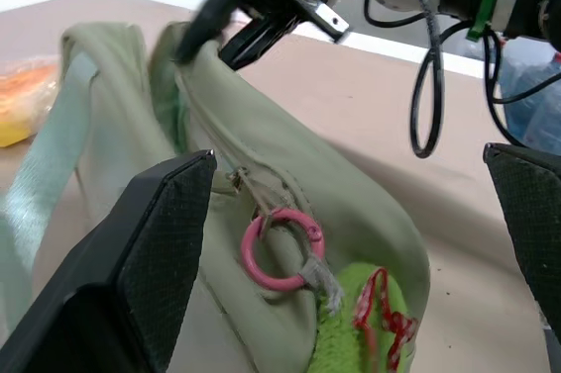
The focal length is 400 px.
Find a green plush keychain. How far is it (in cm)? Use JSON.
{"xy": [362, 337], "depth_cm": 14.3}
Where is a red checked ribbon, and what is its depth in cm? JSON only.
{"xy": [397, 323], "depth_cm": 14.8}
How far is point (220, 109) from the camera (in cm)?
19.9
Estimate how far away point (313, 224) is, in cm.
16.1
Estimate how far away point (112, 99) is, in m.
0.179
